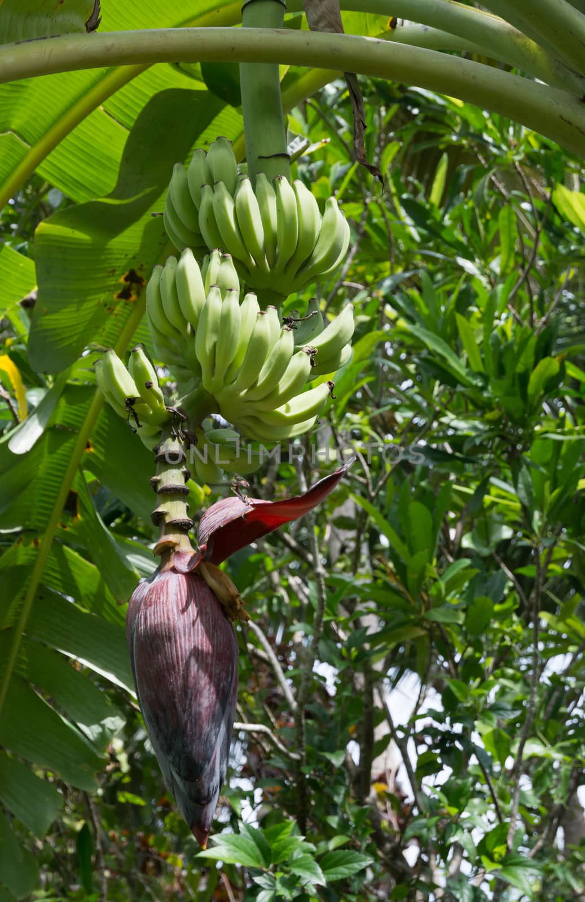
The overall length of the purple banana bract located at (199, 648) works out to 1 ft.
